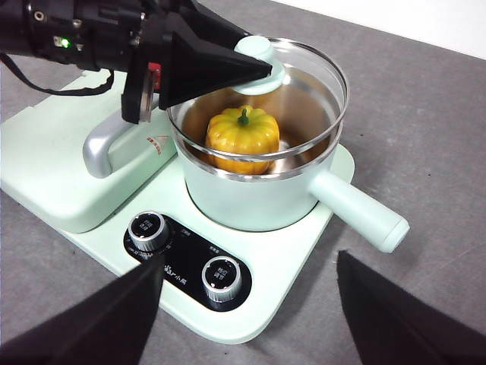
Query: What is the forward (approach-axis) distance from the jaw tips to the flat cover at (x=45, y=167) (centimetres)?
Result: About 22.1 cm.
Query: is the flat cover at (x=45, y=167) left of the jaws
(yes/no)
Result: Yes.
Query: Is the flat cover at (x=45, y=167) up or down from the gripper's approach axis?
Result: Down.
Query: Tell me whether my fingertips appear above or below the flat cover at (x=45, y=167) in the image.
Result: Below.
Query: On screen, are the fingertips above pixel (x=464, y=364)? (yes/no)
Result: Yes.
